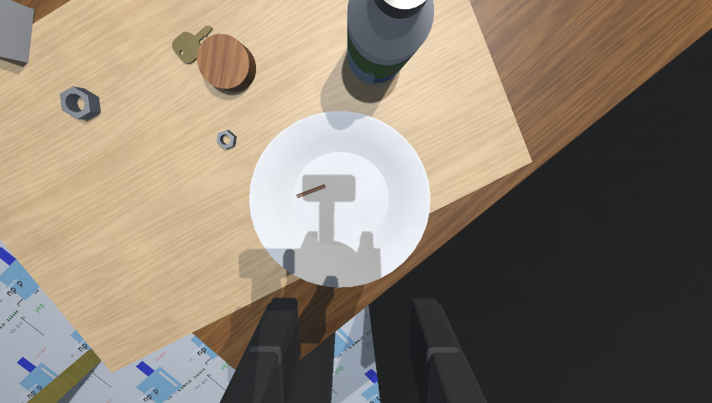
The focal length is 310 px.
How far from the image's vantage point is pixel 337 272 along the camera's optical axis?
334 millimetres

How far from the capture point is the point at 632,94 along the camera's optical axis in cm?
84.0

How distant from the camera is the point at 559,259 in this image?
1.907 feet

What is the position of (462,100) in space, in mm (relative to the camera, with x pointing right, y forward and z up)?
(107, 315, 102)

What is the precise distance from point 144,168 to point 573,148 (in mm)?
962

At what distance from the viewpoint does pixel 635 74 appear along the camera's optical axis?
31.5 centimetres

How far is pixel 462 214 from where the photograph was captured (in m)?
0.342

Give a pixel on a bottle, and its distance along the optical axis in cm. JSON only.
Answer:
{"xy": [385, 36], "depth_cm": 17.8}

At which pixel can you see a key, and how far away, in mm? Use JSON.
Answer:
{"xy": [190, 44], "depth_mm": 294}

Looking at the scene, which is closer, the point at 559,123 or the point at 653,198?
the point at 559,123

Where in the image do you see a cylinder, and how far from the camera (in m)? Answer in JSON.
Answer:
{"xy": [226, 63], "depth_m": 0.280}

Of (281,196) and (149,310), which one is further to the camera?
(149,310)

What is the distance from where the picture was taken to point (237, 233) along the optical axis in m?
0.339

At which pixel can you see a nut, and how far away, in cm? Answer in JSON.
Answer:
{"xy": [222, 142], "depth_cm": 31.2}

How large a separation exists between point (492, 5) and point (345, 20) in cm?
14.1

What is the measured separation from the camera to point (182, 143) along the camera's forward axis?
0.317 meters

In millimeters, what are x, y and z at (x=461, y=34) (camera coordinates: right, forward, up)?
(102, 301, 161)

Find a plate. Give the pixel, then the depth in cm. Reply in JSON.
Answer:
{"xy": [352, 204], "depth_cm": 33.1}

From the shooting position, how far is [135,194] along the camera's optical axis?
32.7cm

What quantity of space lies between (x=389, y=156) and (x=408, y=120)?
0.043m

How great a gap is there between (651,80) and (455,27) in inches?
34.82
